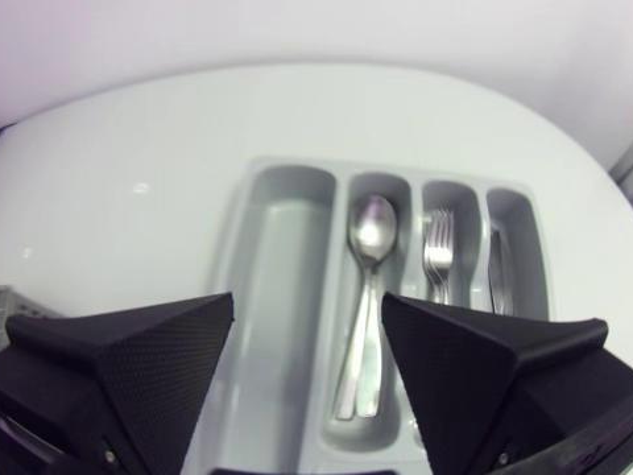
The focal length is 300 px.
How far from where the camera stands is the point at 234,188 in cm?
32.4

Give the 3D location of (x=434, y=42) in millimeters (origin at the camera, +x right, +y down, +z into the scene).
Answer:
(201, -324, 399)

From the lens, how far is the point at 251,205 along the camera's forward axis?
260mm

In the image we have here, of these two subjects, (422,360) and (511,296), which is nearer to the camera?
(422,360)

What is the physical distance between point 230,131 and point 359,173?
0.207 meters

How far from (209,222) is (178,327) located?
253mm

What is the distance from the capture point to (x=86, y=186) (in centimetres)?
34.1

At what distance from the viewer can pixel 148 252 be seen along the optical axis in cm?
29.1

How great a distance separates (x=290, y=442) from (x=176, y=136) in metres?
0.393

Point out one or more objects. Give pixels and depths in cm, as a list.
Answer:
- organizer (277, 238): 29.2 cm
- spoon (365, 297): 25.7 cm
- knife (496, 269): 26.1 cm
- fork (438, 251): 26.7 cm

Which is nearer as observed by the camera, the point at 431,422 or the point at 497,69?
the point at 431,422

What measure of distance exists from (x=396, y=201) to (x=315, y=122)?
0.170 m

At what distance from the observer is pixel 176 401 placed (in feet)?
0.217

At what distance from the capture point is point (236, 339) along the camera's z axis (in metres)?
0.242

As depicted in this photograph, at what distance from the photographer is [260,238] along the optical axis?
28.8cm

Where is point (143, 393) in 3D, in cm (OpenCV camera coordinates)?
(-3.8, 3.5, 5.2)

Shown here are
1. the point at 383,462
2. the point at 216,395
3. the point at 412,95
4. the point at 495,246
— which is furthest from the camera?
the point at 412,95

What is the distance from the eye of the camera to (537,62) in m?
0.377
